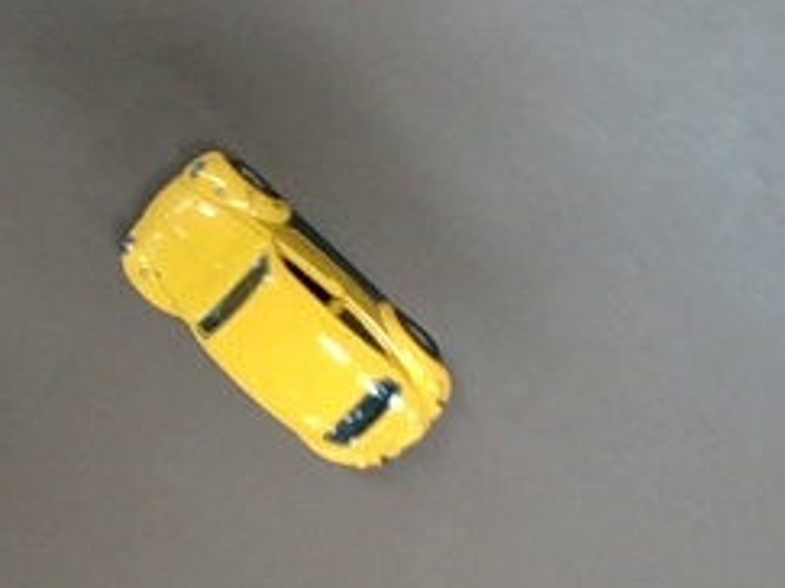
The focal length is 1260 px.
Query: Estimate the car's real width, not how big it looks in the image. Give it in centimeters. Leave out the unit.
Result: 4.4
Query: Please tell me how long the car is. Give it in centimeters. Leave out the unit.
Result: 10.1
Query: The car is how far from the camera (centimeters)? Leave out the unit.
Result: 34.4
